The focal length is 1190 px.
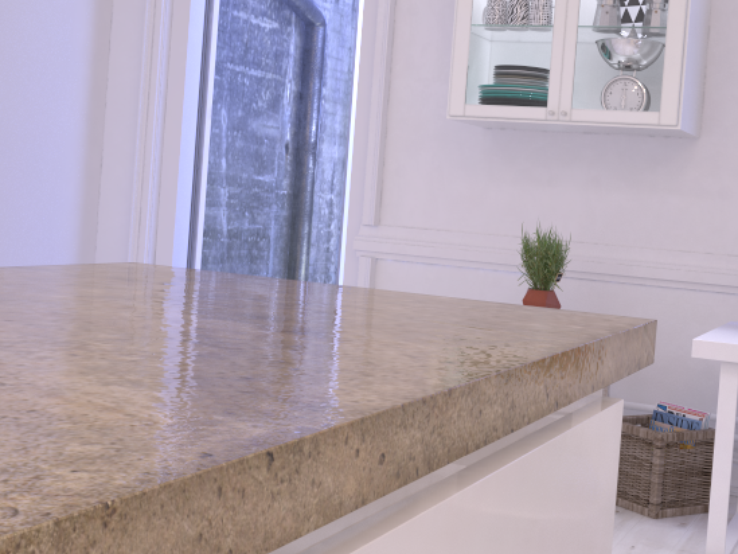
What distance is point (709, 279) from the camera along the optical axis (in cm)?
420

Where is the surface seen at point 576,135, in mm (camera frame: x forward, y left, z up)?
(4402, -771, 528)

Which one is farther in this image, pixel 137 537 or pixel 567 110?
pixel 567 110

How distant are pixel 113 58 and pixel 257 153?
0.79 meters

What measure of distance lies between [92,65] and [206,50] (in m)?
0.51

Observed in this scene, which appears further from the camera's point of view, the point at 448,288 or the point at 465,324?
the point at 448,288

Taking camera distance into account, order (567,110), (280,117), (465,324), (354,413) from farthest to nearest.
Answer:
(280,117), (567,110), (465,324), (354,413)

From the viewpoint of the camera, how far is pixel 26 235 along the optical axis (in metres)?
4.92

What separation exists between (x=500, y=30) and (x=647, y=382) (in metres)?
1.37

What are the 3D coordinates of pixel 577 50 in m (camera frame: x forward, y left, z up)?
(3.99, -0.70, 0.77)

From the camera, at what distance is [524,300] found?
13.0ft

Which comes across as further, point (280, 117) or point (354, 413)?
point (280, 117)

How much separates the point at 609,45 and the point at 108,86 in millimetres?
2377

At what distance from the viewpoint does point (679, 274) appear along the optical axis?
167 inches

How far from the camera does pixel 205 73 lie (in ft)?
17.5

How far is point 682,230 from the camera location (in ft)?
14.0

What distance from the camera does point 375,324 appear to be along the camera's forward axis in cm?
99

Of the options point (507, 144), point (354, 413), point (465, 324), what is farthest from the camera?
point (507, 144)

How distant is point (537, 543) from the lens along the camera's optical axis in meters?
0.88

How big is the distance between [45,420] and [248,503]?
102 millimetres

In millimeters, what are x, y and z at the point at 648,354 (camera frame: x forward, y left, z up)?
(1197, -281, -77)

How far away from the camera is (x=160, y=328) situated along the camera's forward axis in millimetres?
857

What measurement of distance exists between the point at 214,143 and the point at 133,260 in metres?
0.65
